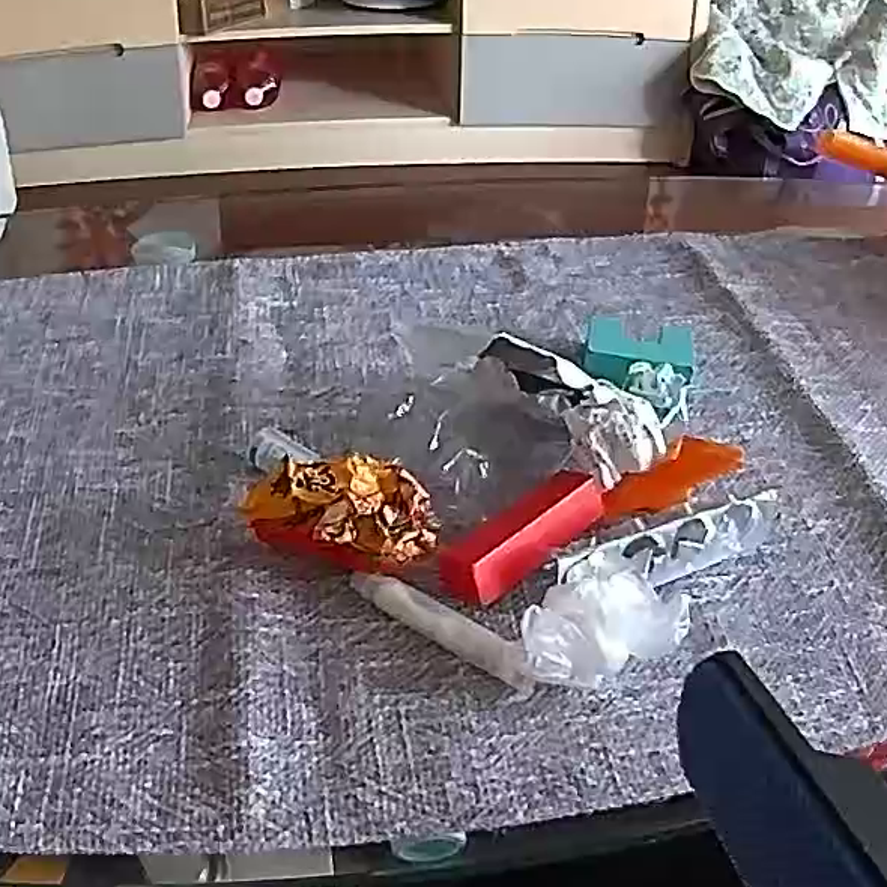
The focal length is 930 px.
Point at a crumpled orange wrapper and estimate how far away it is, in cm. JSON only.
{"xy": [346, 508], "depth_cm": 34.2}
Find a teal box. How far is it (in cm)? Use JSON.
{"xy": [639, 348], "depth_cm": 46.6}
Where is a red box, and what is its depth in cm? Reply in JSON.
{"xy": [522, 538], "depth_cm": 35.7}
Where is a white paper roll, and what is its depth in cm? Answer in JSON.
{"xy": [444, 626], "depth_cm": 34.1}
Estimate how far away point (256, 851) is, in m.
0.275
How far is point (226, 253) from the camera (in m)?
0.619
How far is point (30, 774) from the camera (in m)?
0.298
